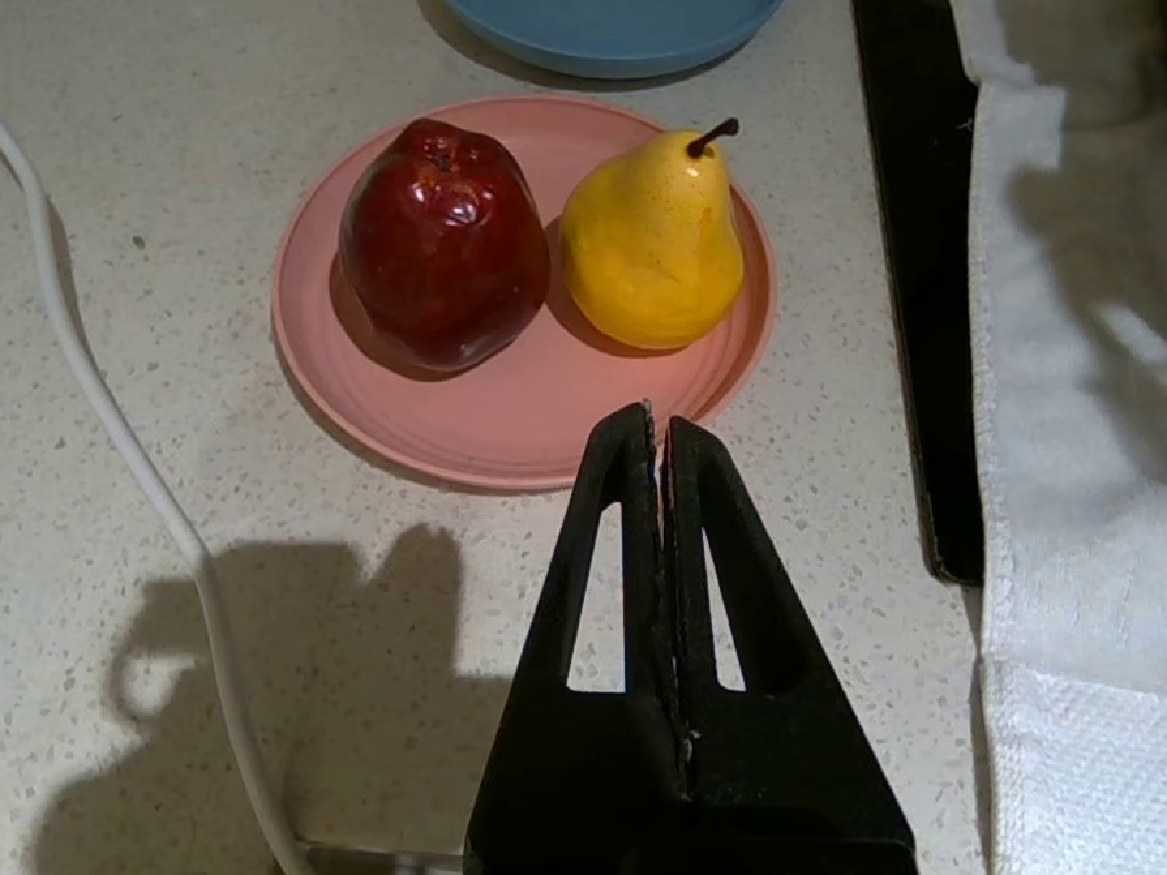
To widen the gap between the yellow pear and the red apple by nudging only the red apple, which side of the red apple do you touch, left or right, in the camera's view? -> right
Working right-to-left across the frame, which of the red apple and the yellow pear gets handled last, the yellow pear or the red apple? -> the red apple
